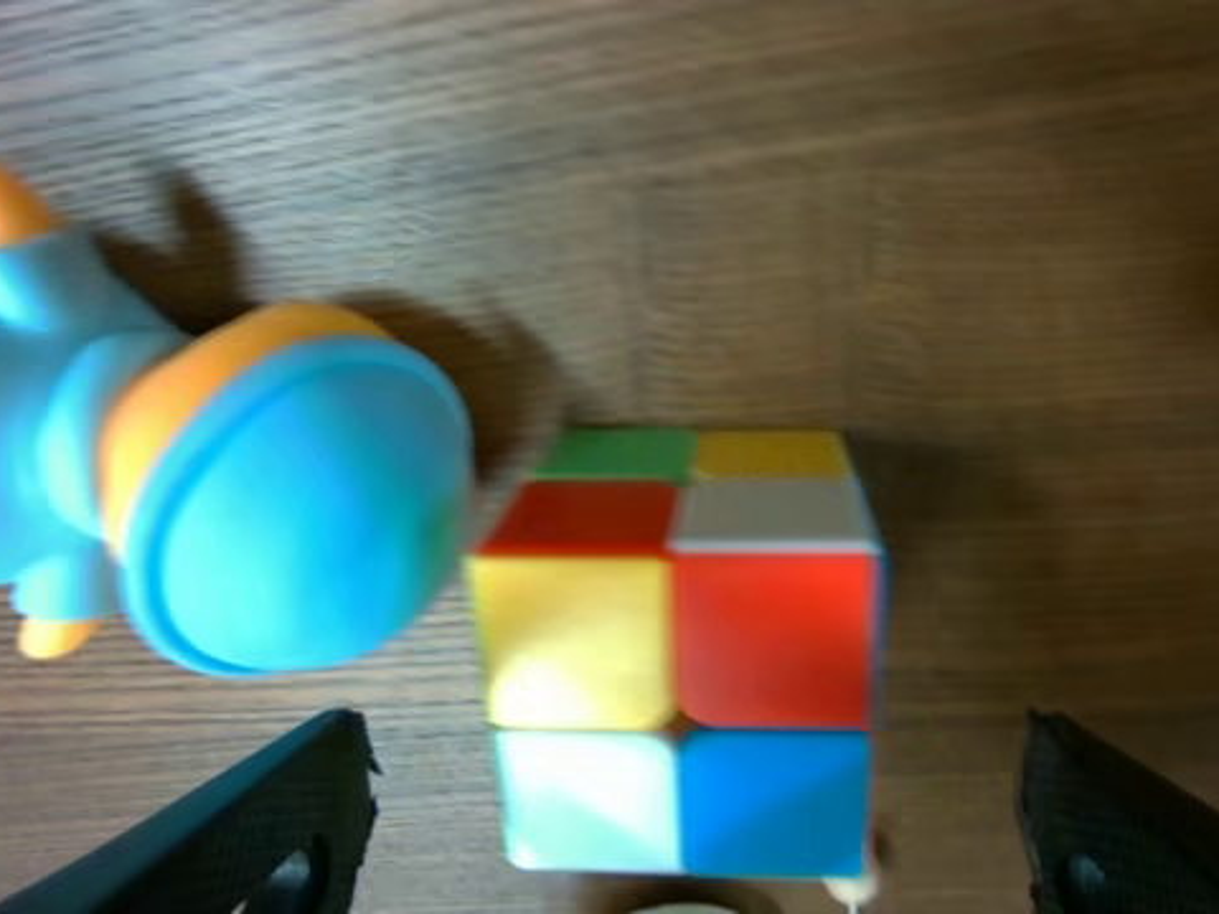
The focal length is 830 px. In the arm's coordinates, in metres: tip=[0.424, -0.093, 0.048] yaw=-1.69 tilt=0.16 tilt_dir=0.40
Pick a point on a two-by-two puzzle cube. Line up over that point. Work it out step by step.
Two-by-two puzzle cube: pixel (679, 569)
Where the gripper would land: (698, 708)
Offset right in the image ≈ -0.002 m
Offset up in the image ≈ 0.019 m
Image right, in the arm's axes = (cos(yaw), sin(yaw)) = (cos(-1.69), sin(-1.69)) = (-0.119, -0.993)
Image up, in the arm's axes = (-sin(yaw), cos(yaw)) = (0.993, -0.119)
Move = offset right × image right + offset up × image up = -0.002 × (-0.119, -0.993) + 0.019 × (0.993, -0.119) = (0.019, 0.000) m
Target = tip + move = (0.424, -0.093) + (0.019, 0.000) = (0.443, -0.093) m
Length of the move = √(0.019² + 0.000²) = 0.019 m
Already lined up (within 0.02 m)? 0.019 < 0.02, so yes
